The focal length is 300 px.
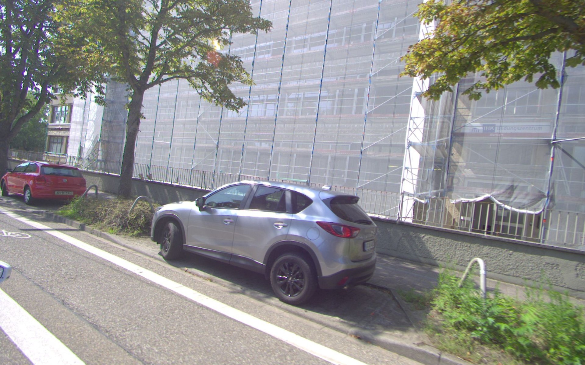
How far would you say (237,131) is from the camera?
23.8 m

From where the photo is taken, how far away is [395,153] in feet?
51.4

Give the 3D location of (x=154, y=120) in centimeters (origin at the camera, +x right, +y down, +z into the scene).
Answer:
(-1249, -611, 2703)

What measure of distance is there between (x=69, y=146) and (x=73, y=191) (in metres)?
32.3

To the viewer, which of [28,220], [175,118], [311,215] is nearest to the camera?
[311,215]

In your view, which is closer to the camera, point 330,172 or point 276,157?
point 330,172

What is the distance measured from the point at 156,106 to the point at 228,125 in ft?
25.9

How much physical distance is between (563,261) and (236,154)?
18513 mm

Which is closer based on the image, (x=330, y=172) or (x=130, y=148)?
(x=130, y=148)

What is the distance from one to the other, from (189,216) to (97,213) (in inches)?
157

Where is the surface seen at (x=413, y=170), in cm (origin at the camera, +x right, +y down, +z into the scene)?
(481, -77, 1205)

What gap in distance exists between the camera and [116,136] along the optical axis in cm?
3018

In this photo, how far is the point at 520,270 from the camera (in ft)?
22.1

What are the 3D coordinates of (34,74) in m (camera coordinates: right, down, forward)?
(-10.79, -4.63, 12.49)

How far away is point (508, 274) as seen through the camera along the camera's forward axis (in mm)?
6825

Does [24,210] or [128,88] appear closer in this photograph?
[128,88]

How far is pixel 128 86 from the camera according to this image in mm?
8332

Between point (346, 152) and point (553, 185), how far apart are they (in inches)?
361

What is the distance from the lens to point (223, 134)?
24605 millimetres

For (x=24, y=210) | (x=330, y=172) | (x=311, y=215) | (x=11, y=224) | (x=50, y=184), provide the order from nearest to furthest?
(x=311, y=215)
(x=11, y=224)
(x=24, y=210)
(x=50, y=184)
(x=330, y=172)

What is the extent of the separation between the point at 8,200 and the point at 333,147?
14.4 meters

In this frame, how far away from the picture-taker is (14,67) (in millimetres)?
12378

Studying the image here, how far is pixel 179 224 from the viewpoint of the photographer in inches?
221
